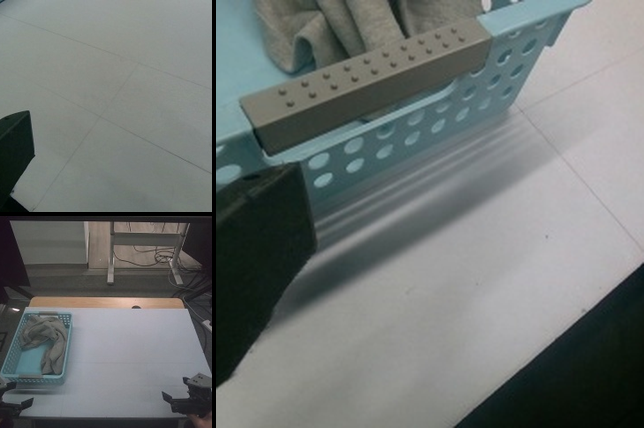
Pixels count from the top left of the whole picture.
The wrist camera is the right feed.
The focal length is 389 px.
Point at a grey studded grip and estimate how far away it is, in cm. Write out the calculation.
Position in the image: (366, 84)
Opposite edges: (360, 56), (379, 109)
Size in pixels = √((379 - 360)² + (109 - 56)²) = 56 px
Actual size ≈ 1.6 cm
Depth = focal length × actual size / size in pixels = 389 × 1.6 / 56 = 11.1 cm
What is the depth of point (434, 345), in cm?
16.2
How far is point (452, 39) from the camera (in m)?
0.12
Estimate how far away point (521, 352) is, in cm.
16.7
